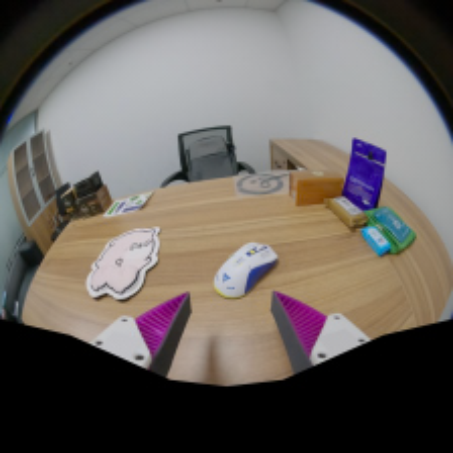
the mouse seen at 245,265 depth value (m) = 0.269
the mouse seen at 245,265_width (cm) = 5.9
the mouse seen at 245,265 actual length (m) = 0.116
